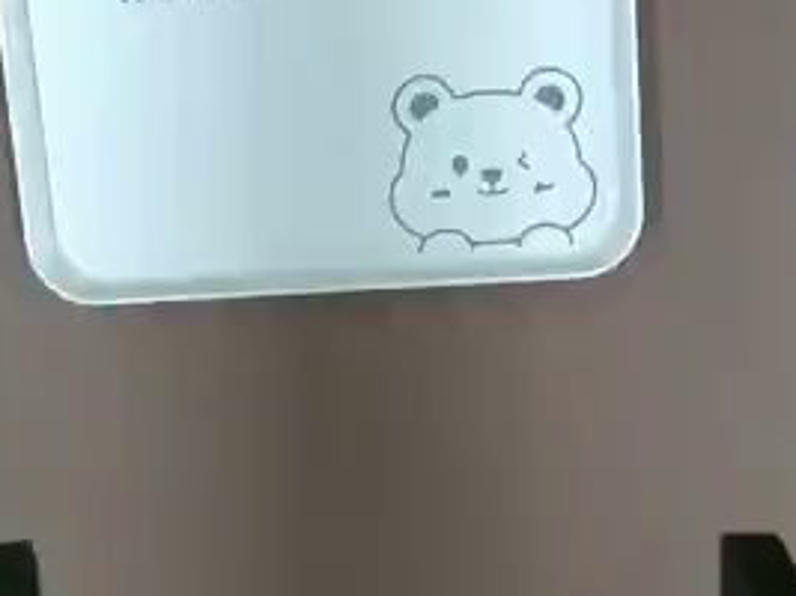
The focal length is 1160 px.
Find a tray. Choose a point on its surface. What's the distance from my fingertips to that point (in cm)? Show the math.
Where the fingertips would meet: at (390, 543), depth ≈ 15.6 cm
Tray: at (311, 61), depth ≈ 56.4 cm
Ahead = object depth - fingertip depth = 56.4 - 15.6 = 40.8 cm
Right of the fingertips ≈ -6.1 cm
Down from the fingertips ≈ -9.3 cm
Straight-line distance = √(ahead² + right² + down²) = √(40.8² + (-6.1)² + (-9.3)²) = 42.3 cm
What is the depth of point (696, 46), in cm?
56.0
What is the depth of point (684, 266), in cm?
57.9
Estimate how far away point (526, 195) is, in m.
0.57
